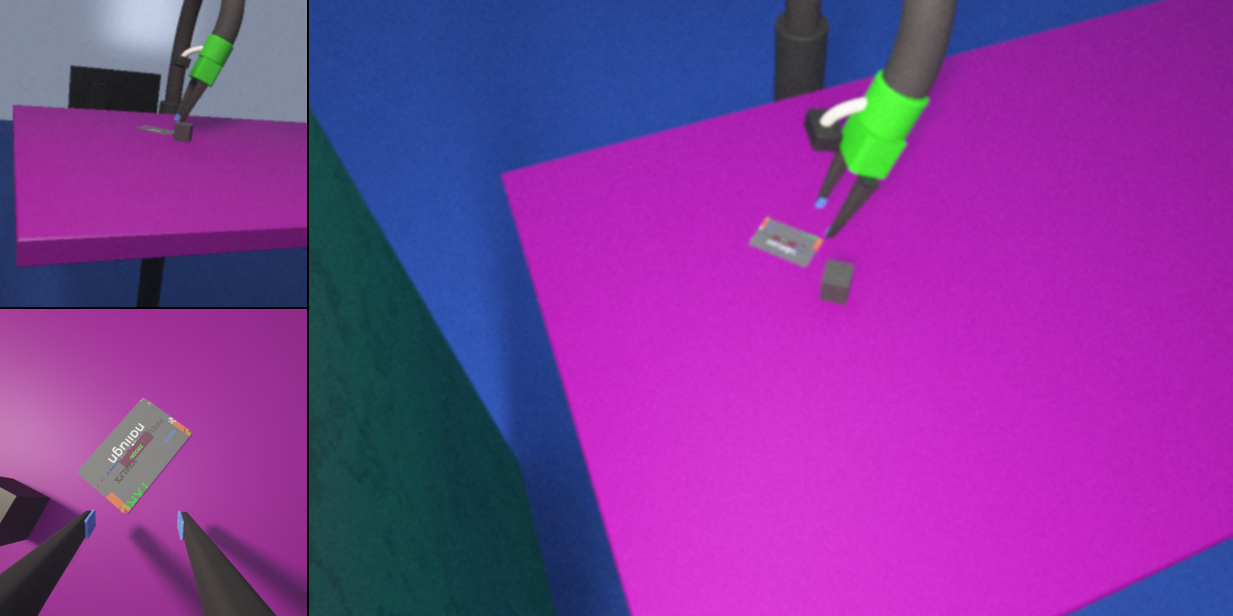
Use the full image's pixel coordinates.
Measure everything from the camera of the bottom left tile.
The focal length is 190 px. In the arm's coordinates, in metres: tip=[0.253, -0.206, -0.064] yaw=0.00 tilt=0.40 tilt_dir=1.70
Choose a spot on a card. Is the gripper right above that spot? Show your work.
Card: at (134, 454)
Going straight down, the gripper lands at: (141, 516)
Offset right in the picture ~ -0.007 m
Offset up in the picture ~ 0.048 m
Picture right, in the arm's axes = (cos(yaw), sin(yaw)) = (cos(0.00), sin(0.00)) = (1.000, 0.000)
Picture up, in the arm's axes = (-sin(yaw), cos(yaw)) = (0.000, 1.000)
Move = offset right * picture right + offset up * picture up = -0.007 * (1.000, 0.000) + 0.048 * (0.000, 1.000) = (-0.007, 0.048) m
New position = tip + move = (0.253, -0.206) + (-0.007, 0.048) = (0.246, -0.158) m
Length of the move = sqrt((-0.007)**2 + 0.048**2) = 0.049 m
Lined up (within 0.02 m)? 0.049 >= 0.02, so no
